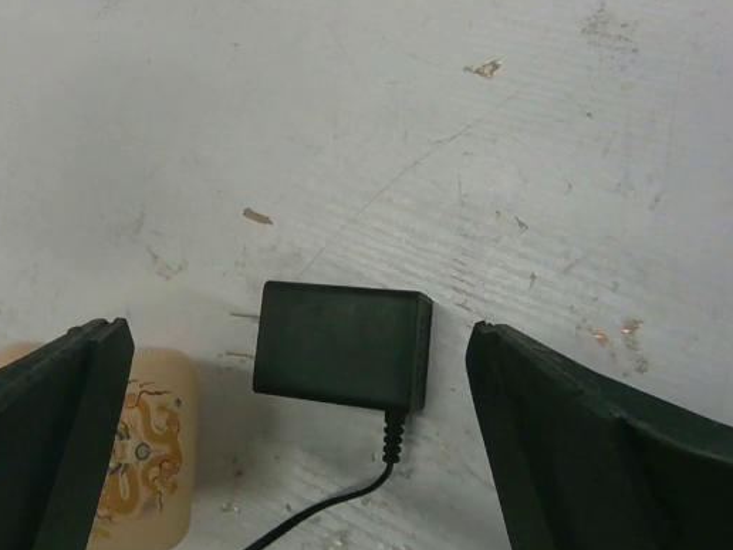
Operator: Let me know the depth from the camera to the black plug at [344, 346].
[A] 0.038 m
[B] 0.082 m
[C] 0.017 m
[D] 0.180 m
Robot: [D] 0.180 m
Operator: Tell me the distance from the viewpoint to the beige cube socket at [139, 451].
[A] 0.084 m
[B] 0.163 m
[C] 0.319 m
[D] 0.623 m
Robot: [B] 0.163 m
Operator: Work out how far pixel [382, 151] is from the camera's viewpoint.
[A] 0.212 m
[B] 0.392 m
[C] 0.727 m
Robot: [A] 0.212 m
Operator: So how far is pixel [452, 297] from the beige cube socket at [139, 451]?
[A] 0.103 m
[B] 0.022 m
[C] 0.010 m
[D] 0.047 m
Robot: [A] 0.103 m
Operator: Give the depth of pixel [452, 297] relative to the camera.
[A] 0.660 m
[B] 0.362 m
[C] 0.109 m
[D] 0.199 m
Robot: [D] 0.199 m
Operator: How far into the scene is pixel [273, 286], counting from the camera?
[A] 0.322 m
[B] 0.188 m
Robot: [B] 0.188 m
